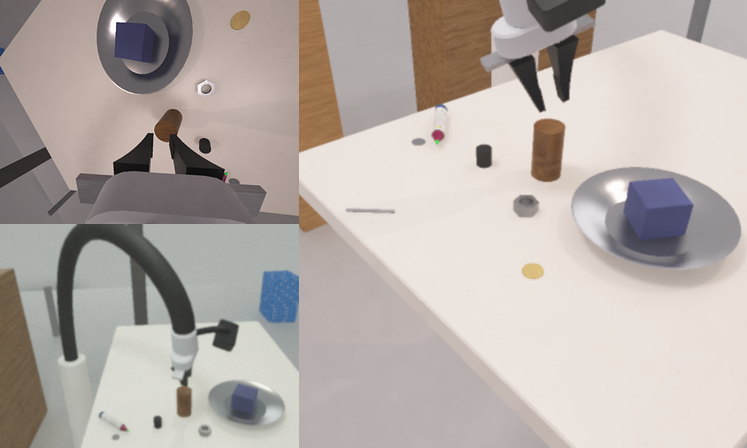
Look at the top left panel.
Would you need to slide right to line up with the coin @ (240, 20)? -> Yes.
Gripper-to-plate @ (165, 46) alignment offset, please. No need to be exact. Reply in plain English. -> 0 inches right and 5 inches up to line up with the plate @ (165, 46).
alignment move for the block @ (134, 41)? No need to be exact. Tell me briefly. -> Go 2 inches left and 5 inches up.
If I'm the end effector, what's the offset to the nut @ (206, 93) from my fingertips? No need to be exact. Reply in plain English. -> 3 inches right, 2 inches up and 3 inches forward in the gripper frame.
